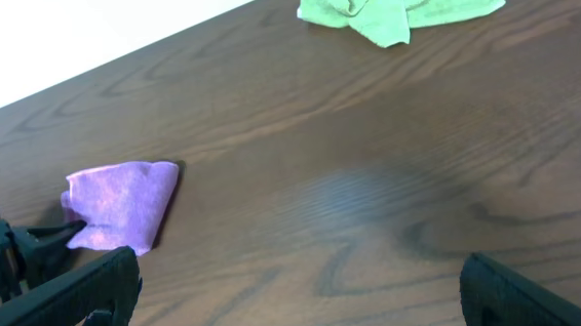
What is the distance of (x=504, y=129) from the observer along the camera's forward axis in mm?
359

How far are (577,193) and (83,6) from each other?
2.637 feet

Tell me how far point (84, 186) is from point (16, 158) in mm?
286

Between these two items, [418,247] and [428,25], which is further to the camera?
[428,25]

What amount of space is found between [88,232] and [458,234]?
43.1 cm

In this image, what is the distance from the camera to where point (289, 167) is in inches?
16.51

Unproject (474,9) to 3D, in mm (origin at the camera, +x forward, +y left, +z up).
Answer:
(449, -256, 213)

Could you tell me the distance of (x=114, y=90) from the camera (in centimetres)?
63.1

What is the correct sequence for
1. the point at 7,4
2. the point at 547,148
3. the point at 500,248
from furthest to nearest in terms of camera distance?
the point at 7,4 > the point at 547,148 > the point at 500,248

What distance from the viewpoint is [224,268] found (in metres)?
0.377

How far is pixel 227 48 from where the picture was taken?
0.593 metres

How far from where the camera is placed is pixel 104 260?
8.3cm

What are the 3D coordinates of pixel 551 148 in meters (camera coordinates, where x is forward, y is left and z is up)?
(0.334, -0.269, 0.015)

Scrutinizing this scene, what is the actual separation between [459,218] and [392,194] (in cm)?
6.9

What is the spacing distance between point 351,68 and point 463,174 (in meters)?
0.219

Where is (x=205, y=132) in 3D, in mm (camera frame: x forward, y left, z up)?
(498, 126, 45)

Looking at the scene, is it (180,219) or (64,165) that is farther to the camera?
(64,165)

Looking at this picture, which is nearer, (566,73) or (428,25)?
(566,73)

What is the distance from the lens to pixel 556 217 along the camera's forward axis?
0.987 ft

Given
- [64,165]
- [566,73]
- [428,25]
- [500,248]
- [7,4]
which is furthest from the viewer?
[7,4]

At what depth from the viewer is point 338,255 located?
13.59 inches

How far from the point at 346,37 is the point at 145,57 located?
40.5 centimetres

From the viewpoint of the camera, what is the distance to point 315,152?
1.377 ft
